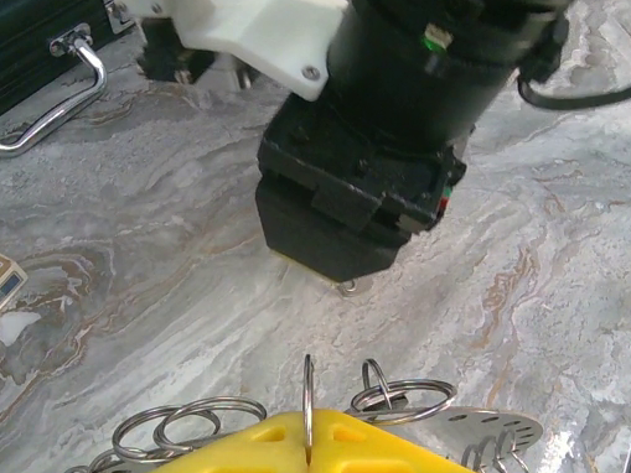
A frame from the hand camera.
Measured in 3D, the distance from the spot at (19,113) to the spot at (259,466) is 359 mm.
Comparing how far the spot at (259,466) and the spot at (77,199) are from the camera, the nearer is the spot at (259,466).
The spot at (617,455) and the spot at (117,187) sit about 311 mm from each other.
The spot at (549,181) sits 328 mm from the camera.
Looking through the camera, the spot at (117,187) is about 306 mm away.
